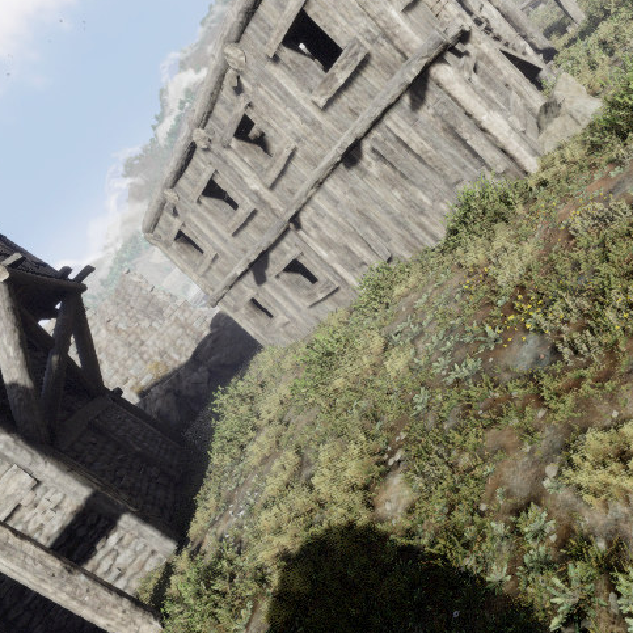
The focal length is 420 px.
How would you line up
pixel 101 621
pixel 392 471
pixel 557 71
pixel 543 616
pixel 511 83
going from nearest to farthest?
1. pixel 543 616
2. pixel 392 471
3. pixel 101 621
4. pixel 511 83
5. pixel 557 71

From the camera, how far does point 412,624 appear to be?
10.1ft

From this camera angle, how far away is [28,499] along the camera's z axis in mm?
7945

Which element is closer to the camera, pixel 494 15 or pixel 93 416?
pixel 494 15

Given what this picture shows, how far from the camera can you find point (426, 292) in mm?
6913

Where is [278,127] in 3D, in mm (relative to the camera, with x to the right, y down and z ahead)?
(-743, -3807, 8272)

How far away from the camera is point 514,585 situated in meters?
2.69

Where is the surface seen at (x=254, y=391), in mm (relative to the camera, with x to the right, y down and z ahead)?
(-1618, 1969, 11502)

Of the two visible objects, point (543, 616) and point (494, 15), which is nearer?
point (543, 616)

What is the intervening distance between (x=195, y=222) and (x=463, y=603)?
10455 millimetres

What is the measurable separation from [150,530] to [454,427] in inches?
270

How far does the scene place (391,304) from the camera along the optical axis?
26.0 feet

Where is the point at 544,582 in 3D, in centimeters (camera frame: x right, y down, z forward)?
(138, 159, 254)

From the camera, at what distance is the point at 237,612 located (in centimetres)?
496

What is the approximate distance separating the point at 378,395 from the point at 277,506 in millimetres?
2174

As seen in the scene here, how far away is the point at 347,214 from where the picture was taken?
8799 millimetres

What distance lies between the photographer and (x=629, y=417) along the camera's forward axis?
2.73 meters

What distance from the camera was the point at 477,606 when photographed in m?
2.80

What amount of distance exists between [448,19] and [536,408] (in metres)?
7.45

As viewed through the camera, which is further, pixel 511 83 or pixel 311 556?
pixel 511 83

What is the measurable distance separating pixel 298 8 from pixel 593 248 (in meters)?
5.79

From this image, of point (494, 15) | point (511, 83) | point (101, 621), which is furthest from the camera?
point (494, 15)

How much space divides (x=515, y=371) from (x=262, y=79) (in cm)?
691
